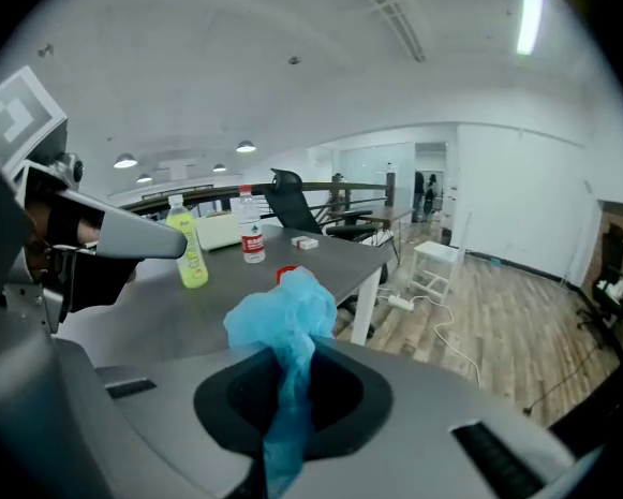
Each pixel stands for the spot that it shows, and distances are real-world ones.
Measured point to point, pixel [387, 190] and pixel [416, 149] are 2.60 meters apart.
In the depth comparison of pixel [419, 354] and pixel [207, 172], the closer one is pixel [419, 354].
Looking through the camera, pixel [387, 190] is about 2.71 meters away.
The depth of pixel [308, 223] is 1.16 meters.
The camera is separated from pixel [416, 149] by 3.78 meters.
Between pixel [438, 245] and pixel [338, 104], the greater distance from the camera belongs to pixel [338, 104].
